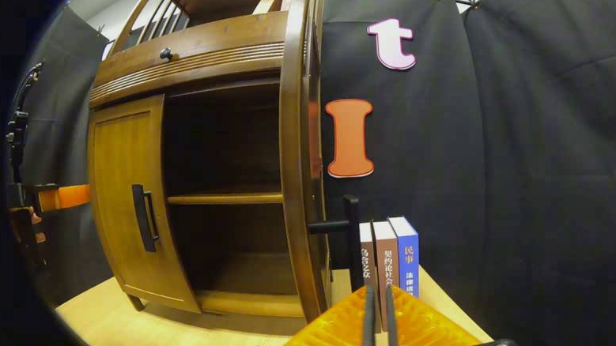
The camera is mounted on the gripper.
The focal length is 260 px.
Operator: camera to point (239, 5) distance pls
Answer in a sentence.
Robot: Point (239, 5) sits 82.2 centimetres from the camera.
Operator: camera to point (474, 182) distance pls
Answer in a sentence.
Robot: Point (474, 182) sits 87.5 centimetres from the camera.
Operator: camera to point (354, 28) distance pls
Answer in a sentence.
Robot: Point (354, 28) sits 95.6 centimetres from the camera.
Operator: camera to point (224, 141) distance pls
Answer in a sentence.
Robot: Point (224, 141) sits 83.1 centimetres from the camera.
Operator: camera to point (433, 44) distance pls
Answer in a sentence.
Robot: Point (433, 44) sits 90.9 centimetres from the camera.
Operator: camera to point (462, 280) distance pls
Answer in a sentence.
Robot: Point (462, 280) sits 88.6 centimetres from the camera.
